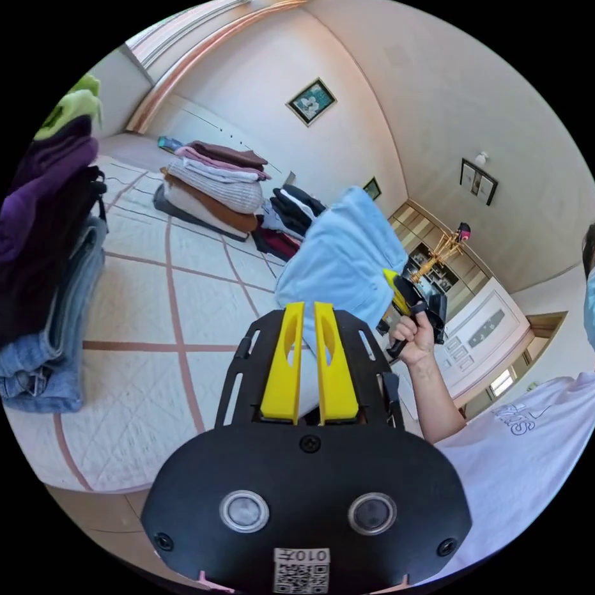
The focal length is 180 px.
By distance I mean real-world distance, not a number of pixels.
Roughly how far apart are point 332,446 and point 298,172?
360.4 centimetres

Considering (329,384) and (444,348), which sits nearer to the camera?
(329,384)

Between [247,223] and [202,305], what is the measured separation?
52.3 cm

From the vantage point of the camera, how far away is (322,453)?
0.136ft

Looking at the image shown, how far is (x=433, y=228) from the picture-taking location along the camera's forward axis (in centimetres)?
435.5

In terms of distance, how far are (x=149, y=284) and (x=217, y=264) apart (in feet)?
0.88

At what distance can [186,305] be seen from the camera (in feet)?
1.22

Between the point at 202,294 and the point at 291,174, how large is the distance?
10.511 ft

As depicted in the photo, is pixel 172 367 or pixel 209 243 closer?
pixel 172 367

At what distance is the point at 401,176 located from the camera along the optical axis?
385.1 cm

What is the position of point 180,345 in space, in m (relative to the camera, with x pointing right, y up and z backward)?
(-0.224, -0.089, -0.293)

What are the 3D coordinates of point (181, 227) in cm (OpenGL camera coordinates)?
(-43.6, 26.7, -56.6)

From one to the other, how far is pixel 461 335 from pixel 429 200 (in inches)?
157.54

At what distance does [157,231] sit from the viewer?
0.46m

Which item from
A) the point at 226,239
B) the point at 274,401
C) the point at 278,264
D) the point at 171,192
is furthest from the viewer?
the point at 278,264

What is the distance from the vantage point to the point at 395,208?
4859 millimetres

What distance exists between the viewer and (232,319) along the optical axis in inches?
17.52

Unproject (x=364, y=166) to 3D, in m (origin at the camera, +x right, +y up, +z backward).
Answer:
(1.457, 2.918, -3.211)

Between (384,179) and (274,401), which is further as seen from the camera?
(384,179)

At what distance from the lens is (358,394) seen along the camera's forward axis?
2.54 inches

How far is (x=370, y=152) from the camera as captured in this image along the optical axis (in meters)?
2.95

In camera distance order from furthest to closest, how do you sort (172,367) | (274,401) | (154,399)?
(172,367), (154,399), (274,401)

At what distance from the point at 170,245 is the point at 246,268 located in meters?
0.30
